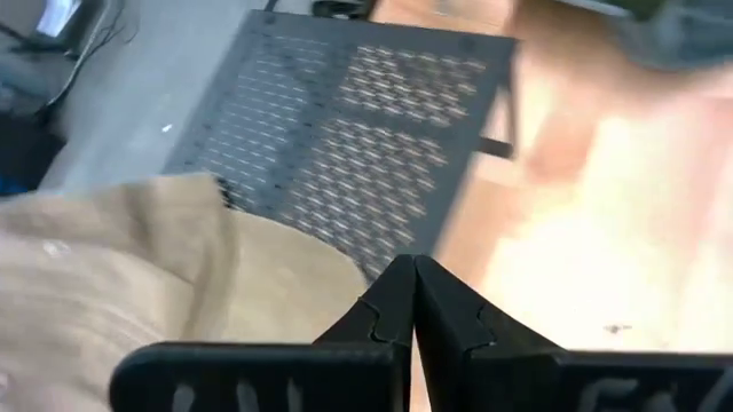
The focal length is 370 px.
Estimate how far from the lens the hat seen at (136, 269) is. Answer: 23.2 centimeters.
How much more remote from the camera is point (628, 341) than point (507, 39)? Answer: Point (628, 341) sits 5.8 centimeters further back.
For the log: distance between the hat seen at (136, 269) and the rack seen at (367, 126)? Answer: About 17.1 centimeters.
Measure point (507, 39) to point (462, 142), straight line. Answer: Close to 7.0 centimeters.
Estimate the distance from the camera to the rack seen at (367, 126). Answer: I'd estimate 23.0 centimeters.
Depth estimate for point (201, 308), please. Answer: 22.8 centimeters or so.
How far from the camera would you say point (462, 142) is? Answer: I'd estimate 20.5 centimeters.
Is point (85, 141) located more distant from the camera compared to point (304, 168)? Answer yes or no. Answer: yes
